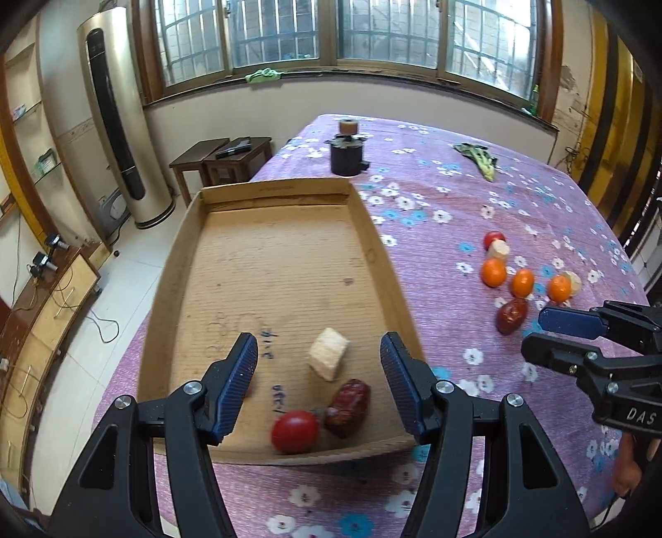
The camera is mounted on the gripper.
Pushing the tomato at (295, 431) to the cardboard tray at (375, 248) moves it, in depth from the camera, farther
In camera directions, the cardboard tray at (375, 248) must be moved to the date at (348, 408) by 0.038 meters to the left, 0.114 meters down and 0.105 meters back.
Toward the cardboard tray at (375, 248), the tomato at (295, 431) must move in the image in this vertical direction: up.
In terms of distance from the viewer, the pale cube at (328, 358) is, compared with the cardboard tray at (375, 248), closer.
